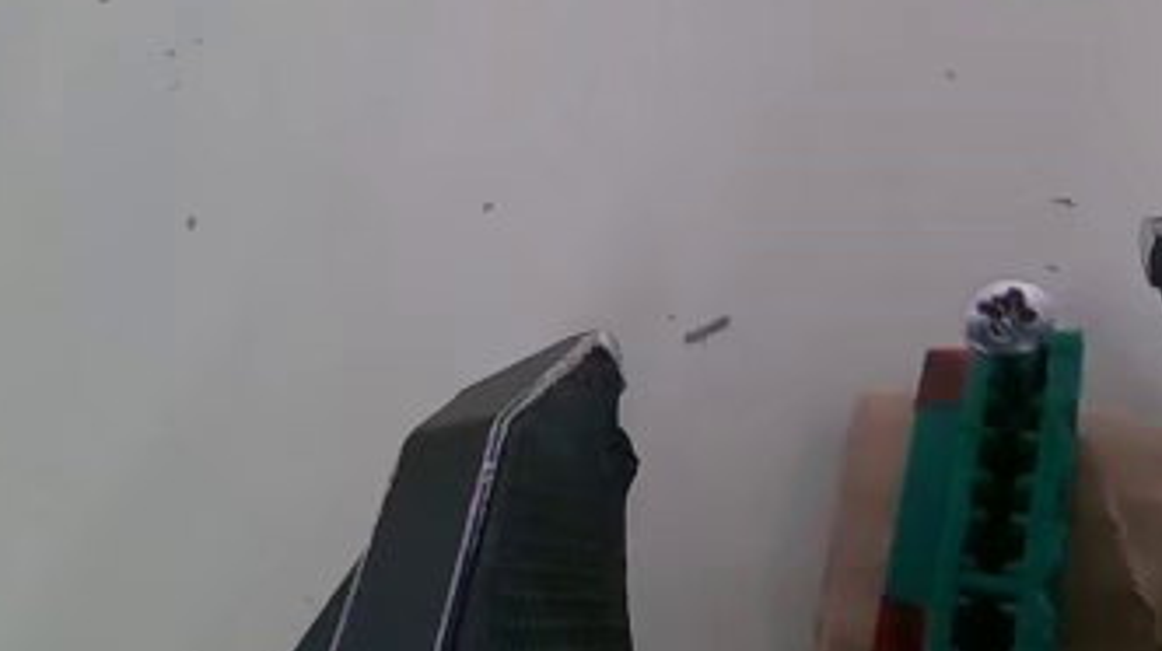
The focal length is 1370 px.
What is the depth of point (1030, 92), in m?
0.134
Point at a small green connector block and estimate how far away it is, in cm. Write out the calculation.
Pixel: (988, 624)
Edges: (881, 603), (1062, 620)
Size in pixels = sqrt((1062 - 881)**2 + (620 - 603)**2) = 182 px
Real size ~ 1.3 cm
Distance from the camera = focal length * real size / size in pixels = 1370 * 1.3 / 182 = 9.8 cm
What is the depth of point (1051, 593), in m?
0.097
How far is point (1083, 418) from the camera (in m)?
0.109
